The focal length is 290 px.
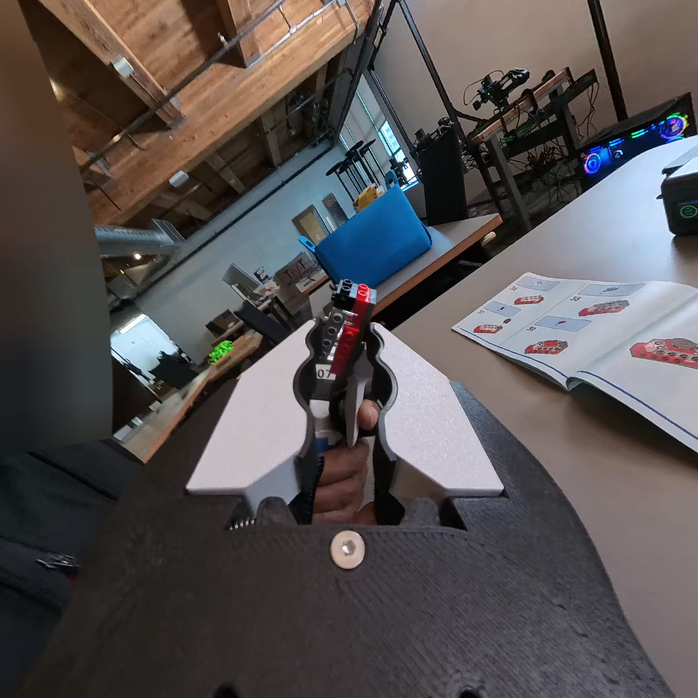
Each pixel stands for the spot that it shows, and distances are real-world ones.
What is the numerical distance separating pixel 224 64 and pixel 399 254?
4305 millimetres

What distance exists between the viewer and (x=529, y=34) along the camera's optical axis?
95.16 inches

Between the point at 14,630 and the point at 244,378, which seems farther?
the point at 14,630

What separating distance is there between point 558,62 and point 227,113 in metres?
3.633

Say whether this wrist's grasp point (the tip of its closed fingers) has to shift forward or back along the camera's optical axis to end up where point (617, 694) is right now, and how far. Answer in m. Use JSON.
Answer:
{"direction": "back", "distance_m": 0.115}

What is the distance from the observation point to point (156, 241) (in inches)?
184.09

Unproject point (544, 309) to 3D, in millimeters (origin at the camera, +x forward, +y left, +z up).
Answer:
(327, -218, 44)

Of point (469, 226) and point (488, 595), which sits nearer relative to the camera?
point (488, 595)

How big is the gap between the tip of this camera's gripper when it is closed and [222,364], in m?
2.690

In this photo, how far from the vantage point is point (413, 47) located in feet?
11.392

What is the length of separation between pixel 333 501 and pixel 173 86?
5.016m

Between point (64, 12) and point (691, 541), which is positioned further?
point (64, 12)

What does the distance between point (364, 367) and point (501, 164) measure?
271.9 cm

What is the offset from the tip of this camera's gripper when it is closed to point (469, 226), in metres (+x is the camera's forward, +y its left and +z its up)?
(0.917, -0.443, 0.433)

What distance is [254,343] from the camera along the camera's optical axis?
258.8 centimetres

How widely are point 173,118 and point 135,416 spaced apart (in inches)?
145.61

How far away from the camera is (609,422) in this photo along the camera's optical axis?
0.198m

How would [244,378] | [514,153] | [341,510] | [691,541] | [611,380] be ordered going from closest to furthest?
[244,378] < [691,541] < [611,380] < [341,510] < [514,153]

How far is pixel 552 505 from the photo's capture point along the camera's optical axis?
62 millimetres

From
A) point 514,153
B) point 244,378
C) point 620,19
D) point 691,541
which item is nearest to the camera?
point 244,378

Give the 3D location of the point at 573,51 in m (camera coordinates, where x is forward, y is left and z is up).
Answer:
(2.247, -1.725, 2.280)

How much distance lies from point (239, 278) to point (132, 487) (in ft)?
13.660

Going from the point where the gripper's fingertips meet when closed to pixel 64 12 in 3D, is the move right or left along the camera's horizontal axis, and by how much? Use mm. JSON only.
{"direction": "left", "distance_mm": 1926}

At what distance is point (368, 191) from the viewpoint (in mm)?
1153

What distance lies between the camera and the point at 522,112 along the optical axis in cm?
213.1

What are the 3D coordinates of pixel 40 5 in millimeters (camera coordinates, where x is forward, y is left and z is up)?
(2103, 2218, 2466)

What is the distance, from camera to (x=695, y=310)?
7.77 inches
